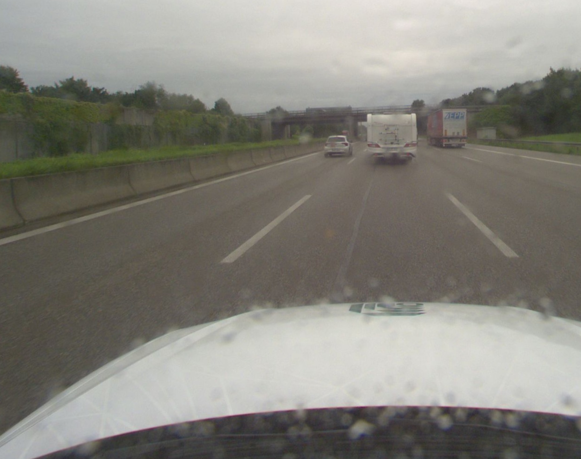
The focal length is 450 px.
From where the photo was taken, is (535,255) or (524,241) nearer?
(535,255)

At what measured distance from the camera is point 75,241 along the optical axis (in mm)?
7583

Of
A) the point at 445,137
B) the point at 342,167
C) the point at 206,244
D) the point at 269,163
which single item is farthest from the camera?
the point at 445,137

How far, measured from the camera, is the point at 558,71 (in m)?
66.6

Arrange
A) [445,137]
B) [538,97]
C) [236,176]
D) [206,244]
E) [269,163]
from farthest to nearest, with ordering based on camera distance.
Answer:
[538,97]
[445,137]
[269,163]
[236,176]
[206,244]

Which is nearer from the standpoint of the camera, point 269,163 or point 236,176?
point 236,176

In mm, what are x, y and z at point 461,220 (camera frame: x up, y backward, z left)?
(105, -7516, -2940)

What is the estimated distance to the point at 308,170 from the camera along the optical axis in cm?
2006

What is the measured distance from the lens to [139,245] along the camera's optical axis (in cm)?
709

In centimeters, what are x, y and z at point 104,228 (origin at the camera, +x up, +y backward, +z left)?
(10, -845, 297)

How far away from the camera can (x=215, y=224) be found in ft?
27.2

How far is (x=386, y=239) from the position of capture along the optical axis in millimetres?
6622

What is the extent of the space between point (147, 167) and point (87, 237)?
5.84 m

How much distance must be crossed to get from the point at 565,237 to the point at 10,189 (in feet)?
29.9

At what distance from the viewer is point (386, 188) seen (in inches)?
495

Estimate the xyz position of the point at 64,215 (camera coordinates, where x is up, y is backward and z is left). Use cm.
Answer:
(37, -992, 420)

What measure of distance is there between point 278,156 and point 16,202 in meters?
19.2

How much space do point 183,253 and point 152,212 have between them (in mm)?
3808

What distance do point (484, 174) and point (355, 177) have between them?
4751mm

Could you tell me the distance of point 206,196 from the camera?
12.1 metres

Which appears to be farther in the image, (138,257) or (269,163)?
(269,163)

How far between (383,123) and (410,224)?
45.5 ft

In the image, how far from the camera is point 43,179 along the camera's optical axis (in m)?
9.62
